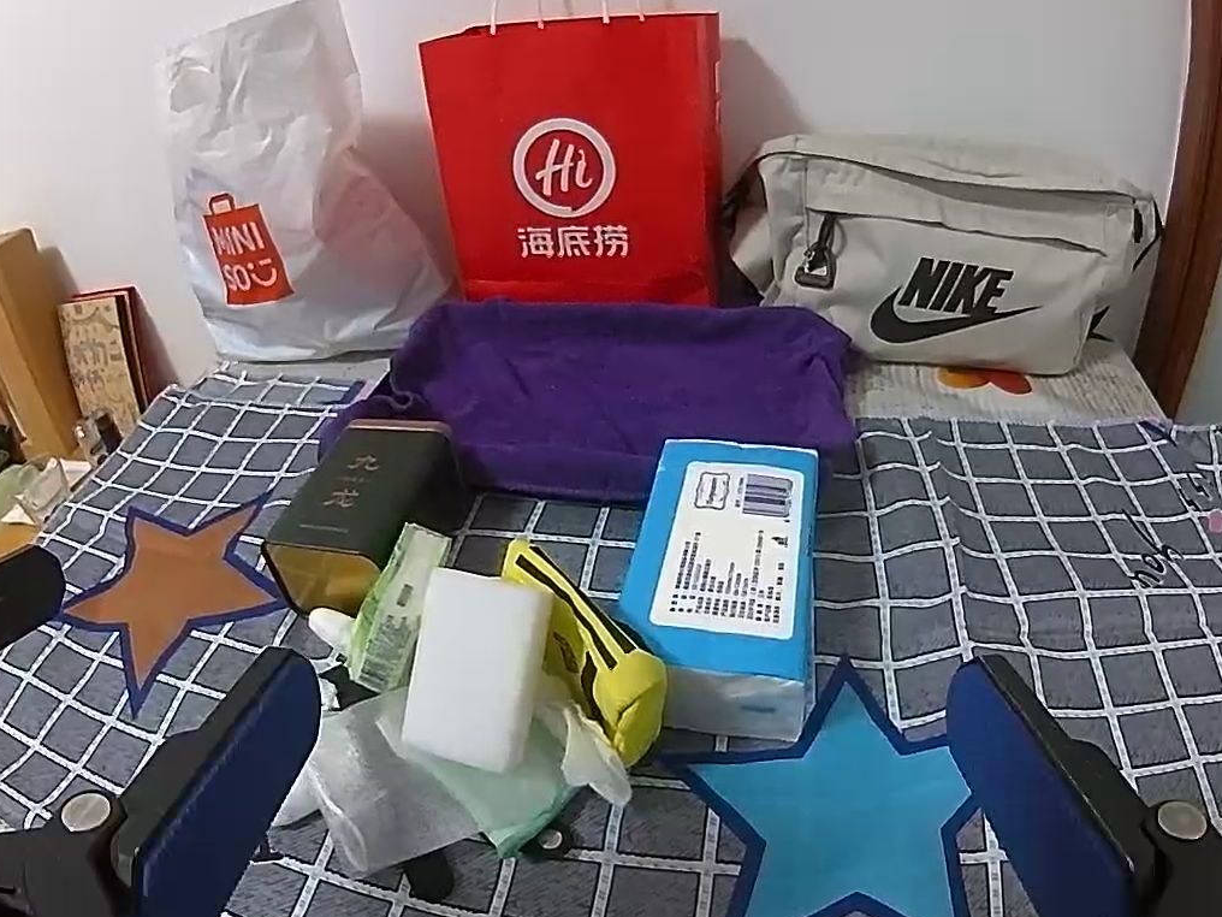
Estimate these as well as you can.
To separate the white sponge block located at <482, 632> from the blue tissue pack by inserting the gripper between them, on which side of the white sponge block located at <482, 632> does it enter in the image, right or left? Answer: right
If the blue tissue pack and the white sponge block located at <482, 632> traded places, would the blue tissue pack then be on the left or right of the white sponge block located at <482, 632> in the photo? Answer: left
